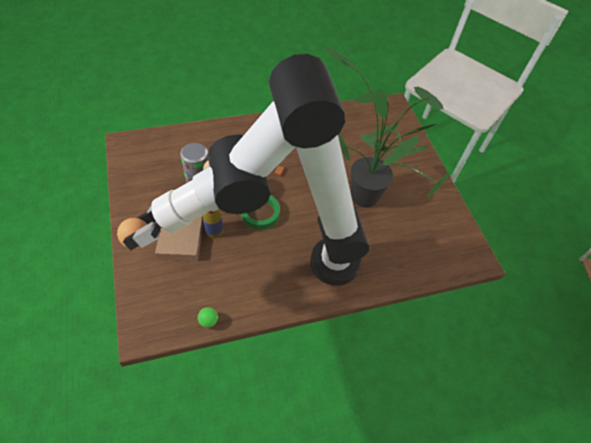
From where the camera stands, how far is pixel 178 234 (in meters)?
1.137

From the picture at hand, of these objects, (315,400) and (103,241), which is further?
(103,241)

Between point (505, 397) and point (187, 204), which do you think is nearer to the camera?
point (187, 204)

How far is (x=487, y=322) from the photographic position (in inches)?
81.00

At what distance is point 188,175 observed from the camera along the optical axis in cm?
120.3

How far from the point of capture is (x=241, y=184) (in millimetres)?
745

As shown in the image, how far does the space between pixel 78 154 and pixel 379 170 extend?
1840 millimetres

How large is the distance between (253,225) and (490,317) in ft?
4.526

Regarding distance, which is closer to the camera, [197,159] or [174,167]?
[197,159]

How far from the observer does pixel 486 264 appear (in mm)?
1183

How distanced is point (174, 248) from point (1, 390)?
1.203 meters

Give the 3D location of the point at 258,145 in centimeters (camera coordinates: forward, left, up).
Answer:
(71.7, 5.7, 11.7)

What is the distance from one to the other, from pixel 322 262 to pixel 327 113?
52.9cm

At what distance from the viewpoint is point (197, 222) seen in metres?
1.159

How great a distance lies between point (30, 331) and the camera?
190.5 cm

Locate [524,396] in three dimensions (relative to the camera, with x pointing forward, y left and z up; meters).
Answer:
(1.888, -0.921, -0.705)

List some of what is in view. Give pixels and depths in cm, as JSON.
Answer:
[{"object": "can", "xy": [193, 160], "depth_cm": 115.3}, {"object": "ball", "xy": [208, 317], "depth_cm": 101.4}, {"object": "bottle", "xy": [213, 223], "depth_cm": 112.0}]

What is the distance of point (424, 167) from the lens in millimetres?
1353
